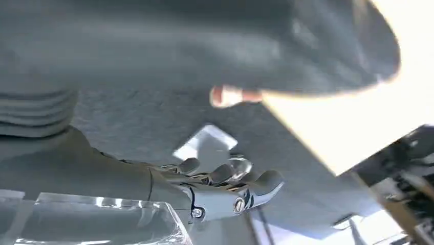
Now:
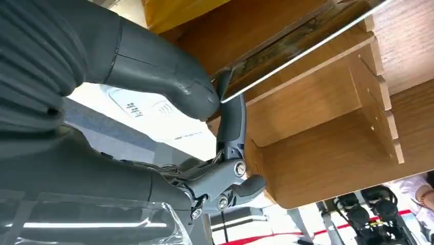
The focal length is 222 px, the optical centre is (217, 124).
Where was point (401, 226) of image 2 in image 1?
out of view
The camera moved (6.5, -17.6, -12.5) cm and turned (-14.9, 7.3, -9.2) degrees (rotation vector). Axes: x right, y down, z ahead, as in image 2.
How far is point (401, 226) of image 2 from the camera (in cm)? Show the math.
Same point in image 1: out of view, so can't triangulate
Depth by eye ~ 147.4 cm
